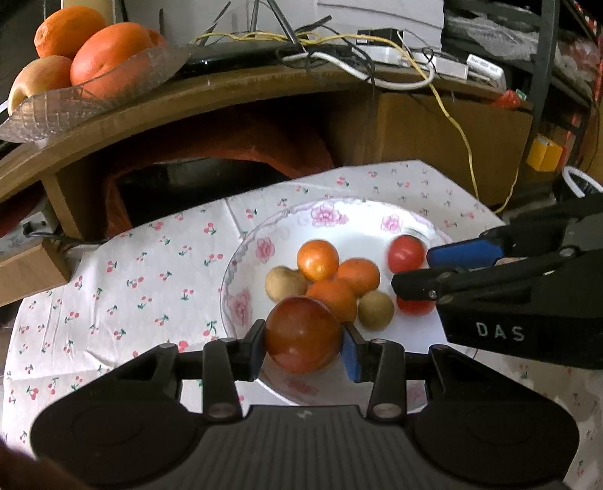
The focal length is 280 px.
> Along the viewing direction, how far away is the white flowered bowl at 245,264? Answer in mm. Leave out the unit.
202
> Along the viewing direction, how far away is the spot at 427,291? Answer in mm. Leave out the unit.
139
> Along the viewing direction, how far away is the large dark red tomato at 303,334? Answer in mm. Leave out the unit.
131
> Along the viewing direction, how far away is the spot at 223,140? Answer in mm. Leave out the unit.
315
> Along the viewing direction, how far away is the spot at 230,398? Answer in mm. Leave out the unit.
63
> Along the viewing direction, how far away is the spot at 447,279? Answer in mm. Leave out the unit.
118
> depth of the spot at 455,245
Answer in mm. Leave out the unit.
160
